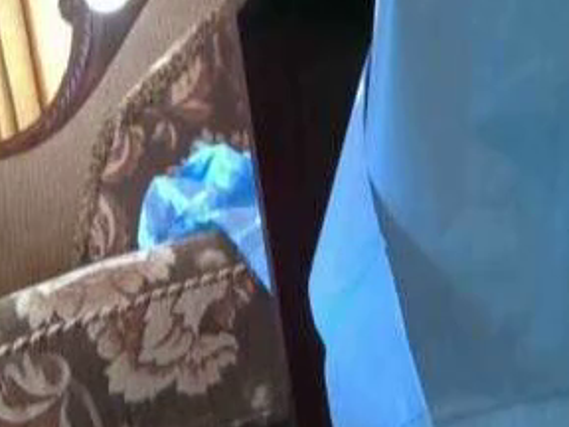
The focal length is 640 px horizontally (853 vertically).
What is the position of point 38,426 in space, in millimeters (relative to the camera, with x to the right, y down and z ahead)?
(-331, 214, 823)

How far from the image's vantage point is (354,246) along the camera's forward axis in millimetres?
242

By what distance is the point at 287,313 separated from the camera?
616 millimetres

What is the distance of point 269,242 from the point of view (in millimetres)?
616

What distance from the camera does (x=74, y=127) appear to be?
1761mm

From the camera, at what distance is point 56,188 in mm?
1675

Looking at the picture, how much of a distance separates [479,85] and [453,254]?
0.046m

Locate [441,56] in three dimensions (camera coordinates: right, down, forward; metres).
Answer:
(0.053, -0.040, 0.229)

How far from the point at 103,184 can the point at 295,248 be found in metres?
0.958

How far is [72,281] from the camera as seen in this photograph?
0.924 m

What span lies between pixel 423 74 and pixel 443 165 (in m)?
0.026

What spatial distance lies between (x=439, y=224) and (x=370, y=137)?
0.035 metres

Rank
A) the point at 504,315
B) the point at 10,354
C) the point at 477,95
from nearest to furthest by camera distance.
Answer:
the point at 477,95 → the point at 504,315 → the point at 10,354

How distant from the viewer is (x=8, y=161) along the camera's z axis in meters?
1.690

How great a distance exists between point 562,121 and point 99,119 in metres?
1.649

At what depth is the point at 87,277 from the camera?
0.932m

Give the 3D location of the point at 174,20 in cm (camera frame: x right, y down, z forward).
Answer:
(-31.6, -40.8, 183.2)

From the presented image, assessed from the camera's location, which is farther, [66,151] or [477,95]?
[66,151]

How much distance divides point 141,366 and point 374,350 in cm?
68.4

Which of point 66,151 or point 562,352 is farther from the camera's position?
point 66,151

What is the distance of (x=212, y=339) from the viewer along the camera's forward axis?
35.09 inches

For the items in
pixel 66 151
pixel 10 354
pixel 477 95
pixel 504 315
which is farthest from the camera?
pixel 66 151
